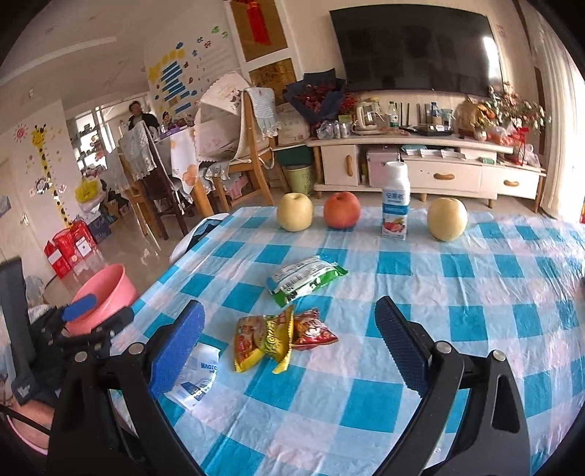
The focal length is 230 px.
depth to pixel column 358, row 411 - 165 millimetres.
farther item, pixel column 397, row 280 vs pixel column 290, row 420 - Pixel column 397, row 280.
direct distance pixel column 278, row 112–pixel column 358, row 411 - 1763 millimetres.
direct distance pixel column 397, row 280–pixel column 290, row 420 - 237 millimetres.
closer one (pixel column 287, row 123, pixel column 325, row 219) - Pixel column 325, row 219.
